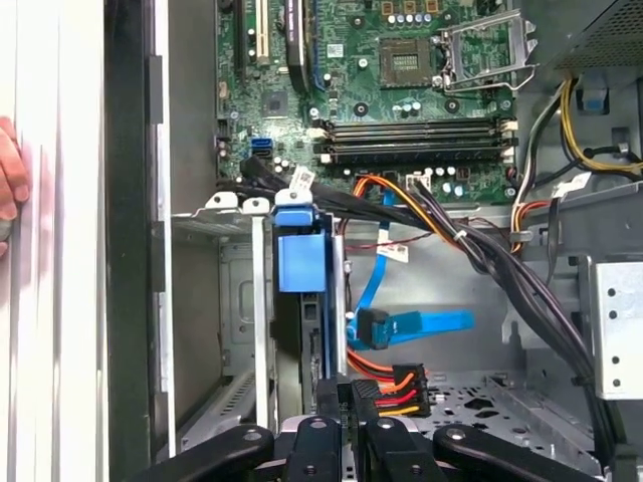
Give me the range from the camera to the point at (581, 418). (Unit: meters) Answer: 0.246 m
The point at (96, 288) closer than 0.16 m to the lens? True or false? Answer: false
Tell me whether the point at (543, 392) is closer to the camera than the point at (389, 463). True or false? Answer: false
